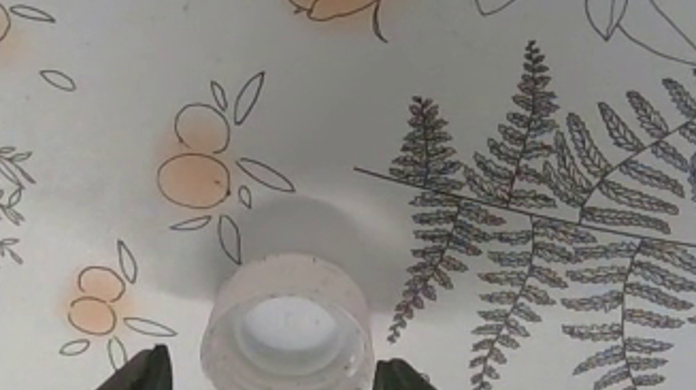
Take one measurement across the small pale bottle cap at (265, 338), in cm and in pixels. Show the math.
Actual size ≈ 3.0 cm
Edges: (203, 338), (369, 338)
Size in the image = 369 − 203 = 166 px
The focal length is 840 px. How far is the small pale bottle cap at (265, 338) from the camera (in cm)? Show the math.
Depth = focal length × actual size / size in the image = 840 × 3.0 / 166 = 15.2 cm
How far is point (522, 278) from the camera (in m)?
0.154
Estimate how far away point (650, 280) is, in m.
0.153
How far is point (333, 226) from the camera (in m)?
0.151
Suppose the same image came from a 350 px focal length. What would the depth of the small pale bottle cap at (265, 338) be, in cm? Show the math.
Depth = focal length × actual size / size in the image = 350 × 3.0 / 166 = 6.3 cm
